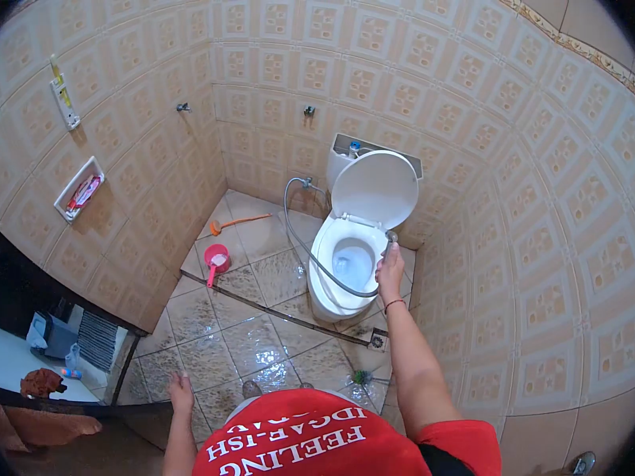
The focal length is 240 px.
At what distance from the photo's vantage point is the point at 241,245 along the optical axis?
1.50m

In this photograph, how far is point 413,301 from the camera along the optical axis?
4.653 feet

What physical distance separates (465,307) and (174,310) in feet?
5.08

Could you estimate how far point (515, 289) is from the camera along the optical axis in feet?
1.92

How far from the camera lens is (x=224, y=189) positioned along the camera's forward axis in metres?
1.64

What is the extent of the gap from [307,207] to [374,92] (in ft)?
2.97

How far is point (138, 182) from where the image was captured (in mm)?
777

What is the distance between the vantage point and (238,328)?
128.9 centimetres

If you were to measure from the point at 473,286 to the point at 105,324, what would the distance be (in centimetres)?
204.4

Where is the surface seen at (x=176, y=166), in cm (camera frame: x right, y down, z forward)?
(-68.0, -35.0, 100.2)

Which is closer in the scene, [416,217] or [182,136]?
[182,136]

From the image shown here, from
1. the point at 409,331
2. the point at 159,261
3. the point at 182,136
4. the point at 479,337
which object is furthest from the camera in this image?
the point at 159,261

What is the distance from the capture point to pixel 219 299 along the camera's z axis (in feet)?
4.43

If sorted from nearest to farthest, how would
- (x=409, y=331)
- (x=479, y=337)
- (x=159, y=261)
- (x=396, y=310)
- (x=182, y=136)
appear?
(x=409, y=331) → (x=396, y=310) → (x=479, y=337) → (x=182, y=136) → (x=159, y=261)

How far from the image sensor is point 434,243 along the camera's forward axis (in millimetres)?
1366

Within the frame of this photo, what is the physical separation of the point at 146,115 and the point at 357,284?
120.8 cm

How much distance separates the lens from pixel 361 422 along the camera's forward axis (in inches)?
9.63

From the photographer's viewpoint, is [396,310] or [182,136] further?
[182,136]

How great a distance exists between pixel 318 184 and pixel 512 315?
1.18 metres

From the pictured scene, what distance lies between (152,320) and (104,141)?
1.04 metres

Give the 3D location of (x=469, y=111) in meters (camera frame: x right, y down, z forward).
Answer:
(0.659, -0.541, 0.796)

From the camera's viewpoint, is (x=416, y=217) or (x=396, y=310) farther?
(x=416, y=217)

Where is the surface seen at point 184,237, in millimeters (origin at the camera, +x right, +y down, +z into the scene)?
(-786, -6, 1292)
